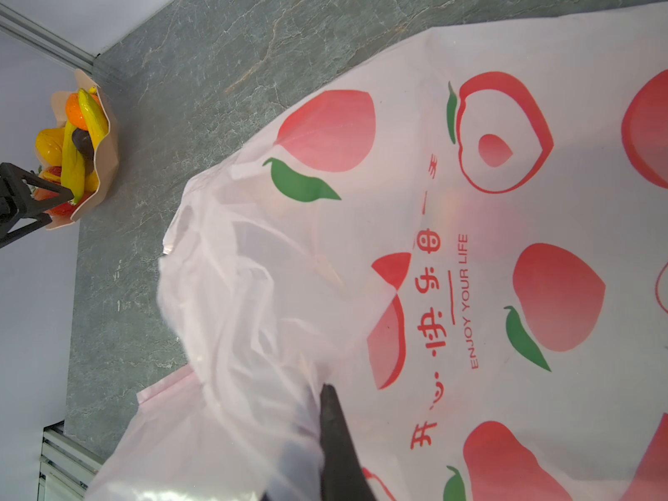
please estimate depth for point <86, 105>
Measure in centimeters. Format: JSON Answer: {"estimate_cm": 38.4}
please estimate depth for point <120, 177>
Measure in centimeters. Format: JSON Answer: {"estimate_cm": 46.5}
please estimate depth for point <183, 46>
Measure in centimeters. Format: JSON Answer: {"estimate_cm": 41.6}
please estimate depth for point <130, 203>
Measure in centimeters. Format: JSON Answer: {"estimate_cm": 44.3}
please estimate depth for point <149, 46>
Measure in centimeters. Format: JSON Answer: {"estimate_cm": 46.2}
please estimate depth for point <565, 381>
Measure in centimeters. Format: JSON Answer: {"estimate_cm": 19.7}
